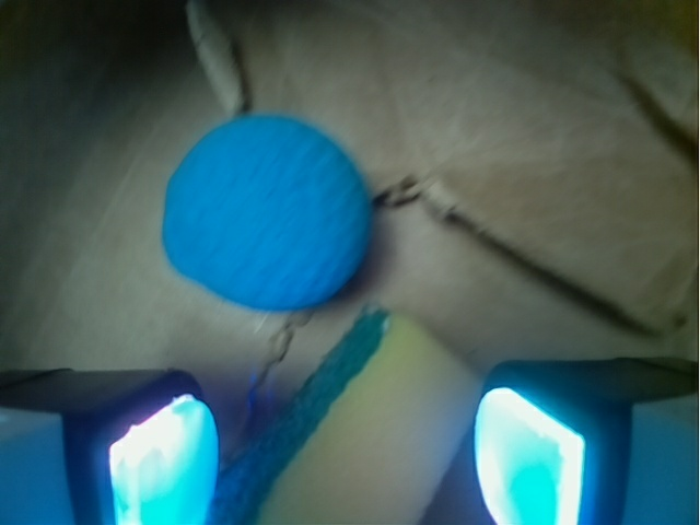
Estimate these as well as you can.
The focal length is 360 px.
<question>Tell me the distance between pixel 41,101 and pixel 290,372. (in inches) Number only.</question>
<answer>4.0</answer>
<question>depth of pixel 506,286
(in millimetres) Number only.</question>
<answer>91</answer>
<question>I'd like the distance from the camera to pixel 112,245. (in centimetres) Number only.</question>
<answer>9.7</answer>
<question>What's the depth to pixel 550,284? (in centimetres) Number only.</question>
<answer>8.9</answer>
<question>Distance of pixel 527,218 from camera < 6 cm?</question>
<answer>no</answer>
